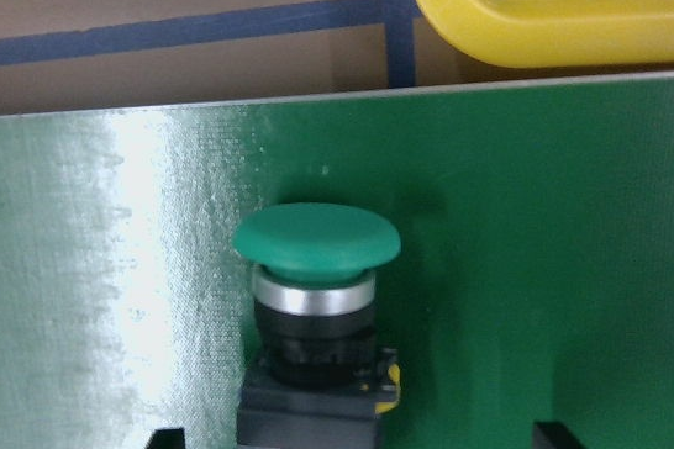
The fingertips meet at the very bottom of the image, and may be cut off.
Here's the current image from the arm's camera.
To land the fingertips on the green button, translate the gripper 1.3 centimeters left, 5.8 centimeters up and 2.5 centimeters back.
